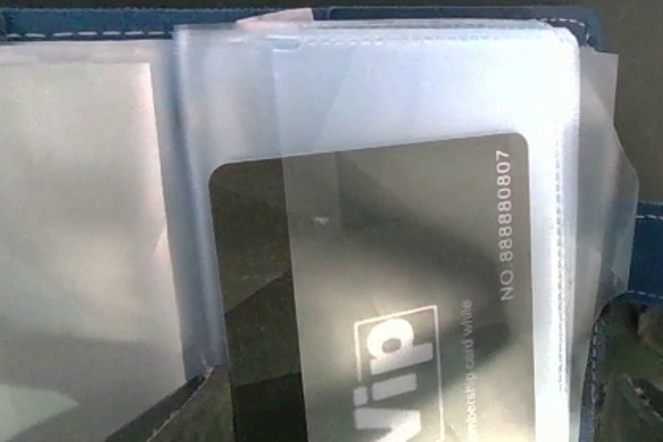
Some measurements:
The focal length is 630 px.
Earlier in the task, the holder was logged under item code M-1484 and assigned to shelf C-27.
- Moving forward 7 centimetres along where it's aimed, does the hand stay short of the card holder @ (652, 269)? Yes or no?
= no
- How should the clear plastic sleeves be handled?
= Gently, without creasing or tearing them.
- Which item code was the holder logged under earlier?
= The holder was logged under item code M-1484.
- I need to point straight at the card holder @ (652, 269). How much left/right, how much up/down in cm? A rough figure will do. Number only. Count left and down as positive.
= -5, +0
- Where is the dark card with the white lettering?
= The dark card is inside a clear plastic sleeve.
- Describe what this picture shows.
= An open blue holder with white stitching has clear plastic sleeves, one of which holds a dark VIP membership card.
